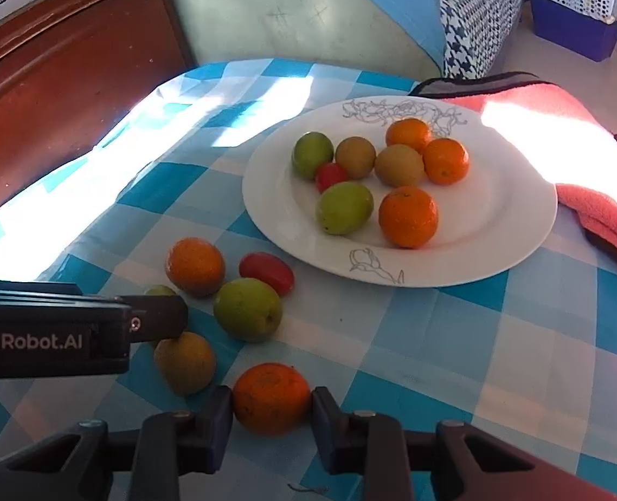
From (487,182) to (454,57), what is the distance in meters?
0.280

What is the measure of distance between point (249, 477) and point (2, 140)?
36.3cm

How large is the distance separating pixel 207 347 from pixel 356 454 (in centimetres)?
10.2

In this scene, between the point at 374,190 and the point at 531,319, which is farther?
the point at 374,190

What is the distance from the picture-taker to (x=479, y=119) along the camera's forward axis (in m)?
0.287

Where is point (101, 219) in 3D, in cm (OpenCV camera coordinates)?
(-15.9, -2.8, 28.5)

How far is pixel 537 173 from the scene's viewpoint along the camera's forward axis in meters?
0.234

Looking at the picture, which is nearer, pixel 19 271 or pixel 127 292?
pixel 127 292

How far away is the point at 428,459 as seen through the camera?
0.275 ft

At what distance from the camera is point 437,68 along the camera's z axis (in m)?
0.383

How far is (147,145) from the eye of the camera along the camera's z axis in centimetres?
36.2

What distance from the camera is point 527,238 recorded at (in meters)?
0.196

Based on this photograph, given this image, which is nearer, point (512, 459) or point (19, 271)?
point (512, 459)

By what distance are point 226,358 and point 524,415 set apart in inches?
5.65

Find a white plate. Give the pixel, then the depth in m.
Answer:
(276,218), 0.232 m

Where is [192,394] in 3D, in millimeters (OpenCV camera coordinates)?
(-53, 66, 172)

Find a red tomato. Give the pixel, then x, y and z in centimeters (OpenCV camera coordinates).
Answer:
(266, 272), at (-2.1, 1.1, 20.1)

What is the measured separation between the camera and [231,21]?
0.428m

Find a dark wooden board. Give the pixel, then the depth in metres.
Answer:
[2,143], 0.293 metres

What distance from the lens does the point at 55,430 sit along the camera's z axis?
0.170 metres
